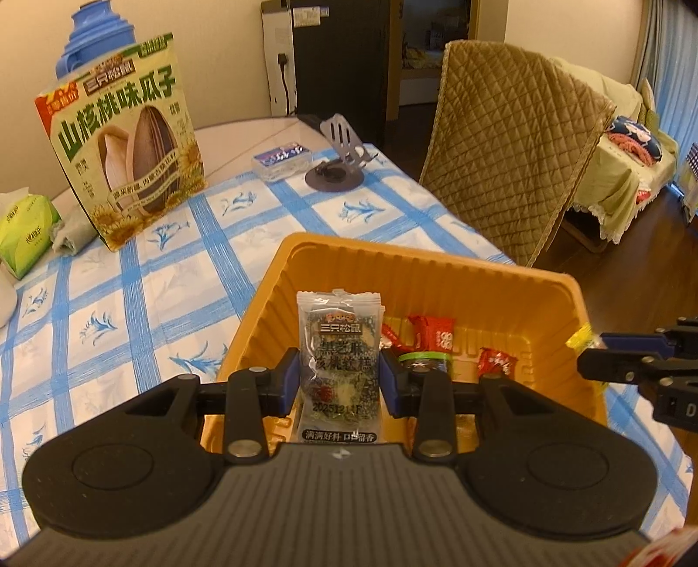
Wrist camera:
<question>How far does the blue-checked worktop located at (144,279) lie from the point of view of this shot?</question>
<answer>0.337 m</answer>
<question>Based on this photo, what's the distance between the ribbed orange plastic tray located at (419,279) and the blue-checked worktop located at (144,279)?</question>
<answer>0.306 m</answer>
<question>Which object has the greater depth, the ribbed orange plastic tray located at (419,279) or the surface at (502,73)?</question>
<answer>The surface at (502,73)</answer>
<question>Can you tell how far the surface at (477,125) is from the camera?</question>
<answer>0.671 m</answer>
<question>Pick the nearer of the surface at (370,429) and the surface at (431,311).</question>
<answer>The surface at (370,429)</answer>
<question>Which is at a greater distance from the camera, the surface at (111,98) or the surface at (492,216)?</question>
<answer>The surface at (492,216)</answer>
